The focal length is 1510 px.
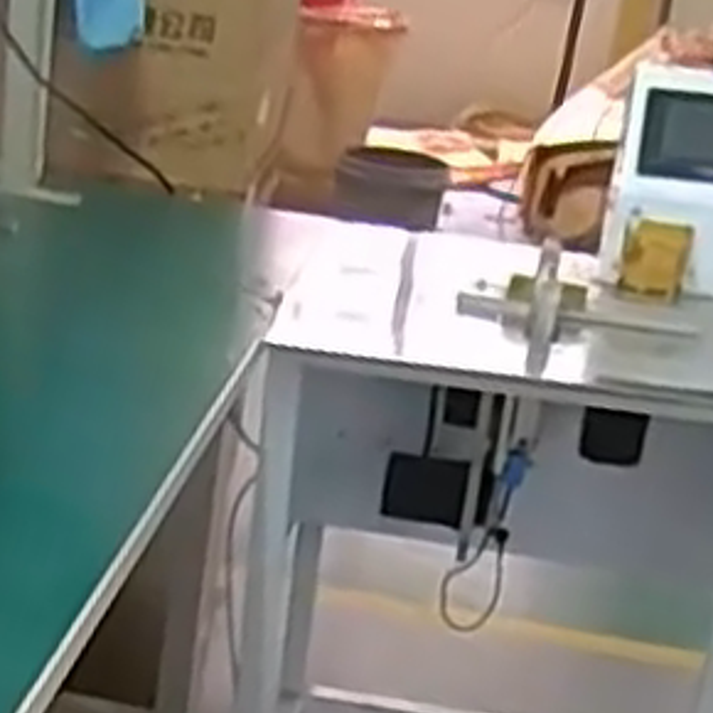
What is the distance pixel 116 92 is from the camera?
1.69 m

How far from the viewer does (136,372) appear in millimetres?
1721

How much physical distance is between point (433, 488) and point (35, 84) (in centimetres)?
60.2

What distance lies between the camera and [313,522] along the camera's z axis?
1710 millimetres

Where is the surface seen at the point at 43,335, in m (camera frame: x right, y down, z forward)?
(-0.328, -0.022, 1.575)

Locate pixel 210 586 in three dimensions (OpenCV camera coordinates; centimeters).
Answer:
(-17.2, 27.1, 176.3)

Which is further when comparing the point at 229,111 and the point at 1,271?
the point at 229,111

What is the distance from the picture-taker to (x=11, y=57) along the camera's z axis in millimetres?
1584

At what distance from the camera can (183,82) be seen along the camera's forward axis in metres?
1.73

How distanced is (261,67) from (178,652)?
0.70m

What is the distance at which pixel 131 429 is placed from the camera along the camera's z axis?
174.0 cm

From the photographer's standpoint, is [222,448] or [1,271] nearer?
[1,271]

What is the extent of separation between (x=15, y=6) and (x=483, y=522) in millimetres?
699

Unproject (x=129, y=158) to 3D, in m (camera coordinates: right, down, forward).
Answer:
(-0.260, -0.224, 1.746)

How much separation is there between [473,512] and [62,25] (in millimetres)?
652

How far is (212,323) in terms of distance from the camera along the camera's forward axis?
71.39 inches

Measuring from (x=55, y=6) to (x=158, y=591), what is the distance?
65.7cm

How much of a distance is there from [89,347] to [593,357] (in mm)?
536

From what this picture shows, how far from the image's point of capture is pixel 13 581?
1651 millimetres

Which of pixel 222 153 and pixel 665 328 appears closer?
pixel 665 328

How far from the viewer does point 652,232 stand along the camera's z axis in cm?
149.6
